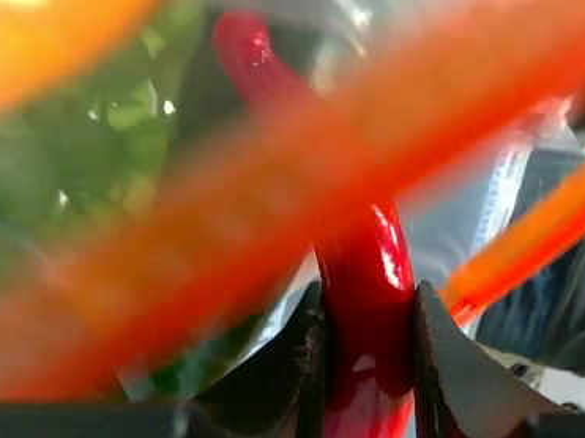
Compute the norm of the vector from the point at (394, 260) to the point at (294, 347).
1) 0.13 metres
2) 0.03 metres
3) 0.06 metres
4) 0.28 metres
2
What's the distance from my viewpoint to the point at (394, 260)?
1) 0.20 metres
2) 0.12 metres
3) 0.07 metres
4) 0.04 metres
2
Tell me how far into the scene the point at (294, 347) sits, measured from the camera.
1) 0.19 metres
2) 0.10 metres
2
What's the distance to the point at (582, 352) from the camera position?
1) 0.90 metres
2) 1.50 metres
1
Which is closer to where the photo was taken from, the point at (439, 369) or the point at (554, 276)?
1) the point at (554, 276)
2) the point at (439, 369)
2
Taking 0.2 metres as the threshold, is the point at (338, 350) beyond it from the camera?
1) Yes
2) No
2
